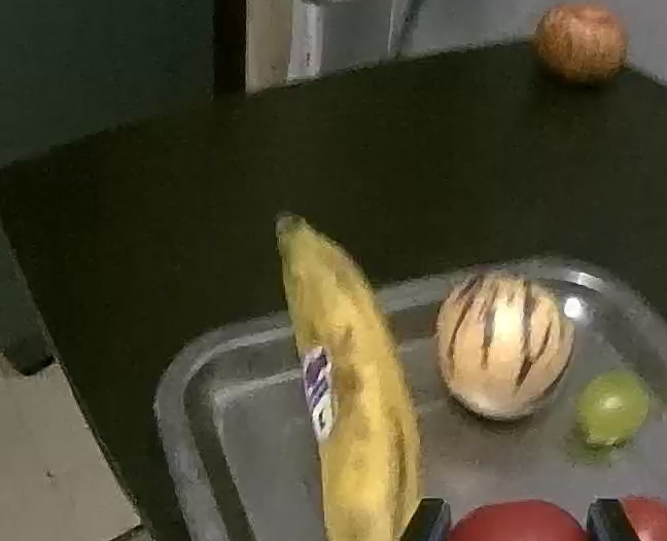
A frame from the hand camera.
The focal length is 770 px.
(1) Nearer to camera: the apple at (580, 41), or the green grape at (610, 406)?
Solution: The green grape.
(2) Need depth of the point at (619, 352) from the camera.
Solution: 30.9 cm.
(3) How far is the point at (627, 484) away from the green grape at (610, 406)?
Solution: 3.0 cm.
